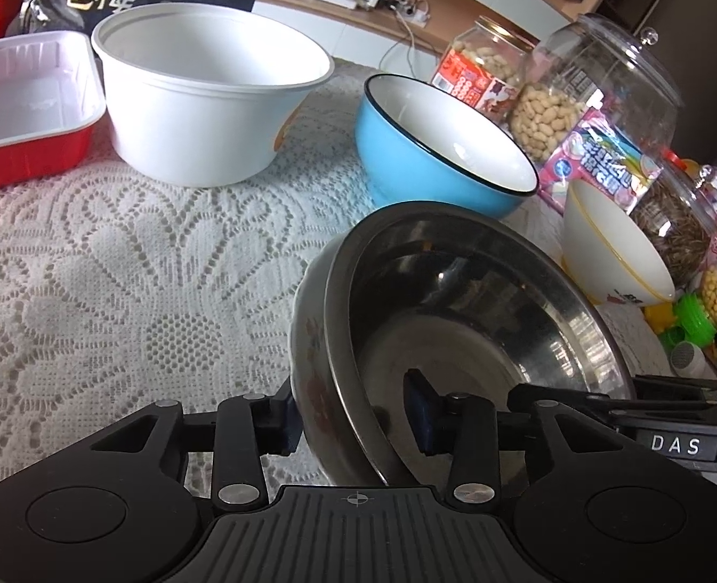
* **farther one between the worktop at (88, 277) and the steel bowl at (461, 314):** the steel bowl
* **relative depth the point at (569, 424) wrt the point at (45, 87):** -0.127 metres
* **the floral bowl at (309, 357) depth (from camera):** 0.111 metres
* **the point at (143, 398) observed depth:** 0.136 metres
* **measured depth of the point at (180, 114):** 0.163 metres
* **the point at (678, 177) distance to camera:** 0.354 metres
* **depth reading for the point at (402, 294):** 0.189 metres
